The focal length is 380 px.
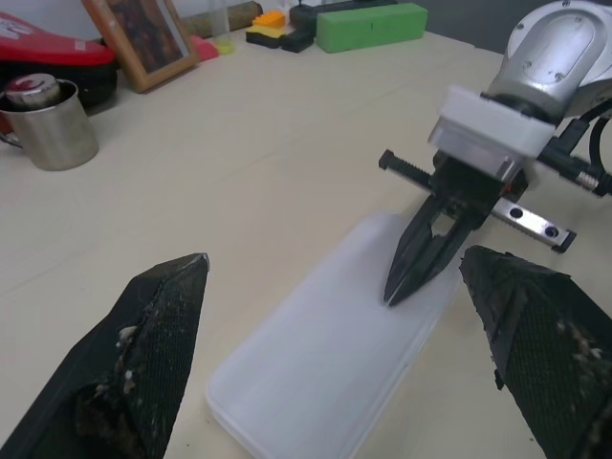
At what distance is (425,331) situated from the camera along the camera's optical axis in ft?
0.857

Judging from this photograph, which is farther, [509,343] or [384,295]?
[384,295]

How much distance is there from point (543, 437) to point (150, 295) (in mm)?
79

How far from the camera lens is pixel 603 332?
61mm

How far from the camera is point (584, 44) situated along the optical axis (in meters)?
0.199

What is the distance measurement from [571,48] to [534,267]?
18.7cm

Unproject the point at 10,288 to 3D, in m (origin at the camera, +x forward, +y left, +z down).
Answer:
(0.298, 0.236, 0.046)

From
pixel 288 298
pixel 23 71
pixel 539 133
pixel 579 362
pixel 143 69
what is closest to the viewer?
pixel 579 362

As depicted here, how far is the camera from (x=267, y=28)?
0.691 m

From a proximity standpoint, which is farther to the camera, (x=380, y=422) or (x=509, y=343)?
(x=380, y=422)

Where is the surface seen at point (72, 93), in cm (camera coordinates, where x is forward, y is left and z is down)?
(40.3, 25.3, -15.0)

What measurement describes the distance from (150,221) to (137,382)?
0.317 metres

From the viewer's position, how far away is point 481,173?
7.61 inches

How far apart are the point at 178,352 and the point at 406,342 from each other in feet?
0.677

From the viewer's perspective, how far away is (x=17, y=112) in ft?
1.187

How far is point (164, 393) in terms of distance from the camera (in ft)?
0.232

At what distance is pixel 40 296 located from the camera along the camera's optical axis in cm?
29.1

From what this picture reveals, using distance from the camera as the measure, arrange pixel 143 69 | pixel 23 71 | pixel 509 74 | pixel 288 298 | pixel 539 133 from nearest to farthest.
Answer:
pixel 539 133 → pixel 509 74 → pixel 288 298 → pixel 23 71 → pixel 143 69

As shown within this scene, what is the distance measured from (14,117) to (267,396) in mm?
363

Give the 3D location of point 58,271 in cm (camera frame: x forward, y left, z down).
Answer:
(31.0, 20.5, 3.3)

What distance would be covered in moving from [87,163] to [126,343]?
1.414ft

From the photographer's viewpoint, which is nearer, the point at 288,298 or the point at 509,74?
the point at 509,74

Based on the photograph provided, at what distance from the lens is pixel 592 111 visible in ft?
0.745
